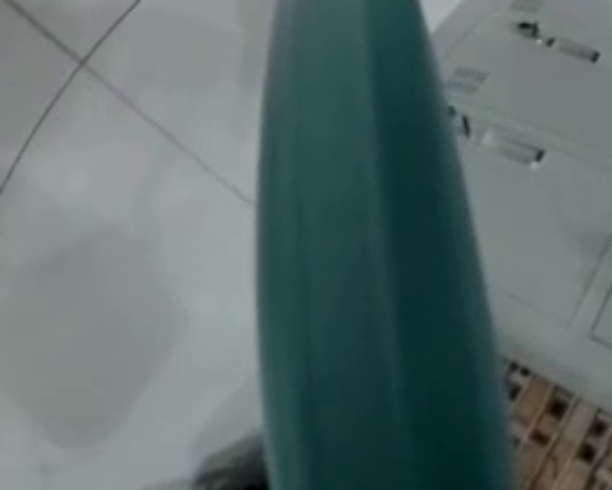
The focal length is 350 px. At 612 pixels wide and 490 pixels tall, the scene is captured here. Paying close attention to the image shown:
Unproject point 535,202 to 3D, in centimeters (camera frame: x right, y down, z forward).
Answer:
(31.6, -7.7, 44.2)

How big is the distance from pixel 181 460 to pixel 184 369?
21.3cm

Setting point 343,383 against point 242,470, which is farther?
point 242,470

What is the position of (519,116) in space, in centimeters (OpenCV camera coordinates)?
(32.8, -23.3, 51.8)

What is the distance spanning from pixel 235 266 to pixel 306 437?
53.2 centimetres

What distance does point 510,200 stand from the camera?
463 mm

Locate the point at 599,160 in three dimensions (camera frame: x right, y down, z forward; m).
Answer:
(0.417, -0.157, 0.422)

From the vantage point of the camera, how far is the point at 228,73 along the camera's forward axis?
46.2 centimetres

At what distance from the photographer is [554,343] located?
35.7 centimetres

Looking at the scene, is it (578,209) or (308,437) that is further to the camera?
(578,209)

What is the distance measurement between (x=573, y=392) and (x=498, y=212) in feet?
1.614

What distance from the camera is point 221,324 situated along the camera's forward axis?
60.5 centimetres

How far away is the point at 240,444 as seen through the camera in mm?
750

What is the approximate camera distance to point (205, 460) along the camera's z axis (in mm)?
671

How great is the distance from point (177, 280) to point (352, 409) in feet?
1.602

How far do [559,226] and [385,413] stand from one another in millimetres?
480

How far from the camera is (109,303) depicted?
0.448m

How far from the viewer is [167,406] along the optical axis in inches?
22.29

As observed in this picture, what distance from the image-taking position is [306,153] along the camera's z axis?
100 millimetres

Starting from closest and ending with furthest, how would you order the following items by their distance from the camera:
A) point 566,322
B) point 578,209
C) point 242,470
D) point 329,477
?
1. point 329,477
2. point 566,322
3. point 578,209
4. point 242,470

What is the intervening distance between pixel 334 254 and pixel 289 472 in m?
0.051

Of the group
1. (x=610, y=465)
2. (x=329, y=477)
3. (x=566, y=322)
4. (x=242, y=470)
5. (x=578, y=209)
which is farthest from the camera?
(x=242, y=470)

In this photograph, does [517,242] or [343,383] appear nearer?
[343,383]
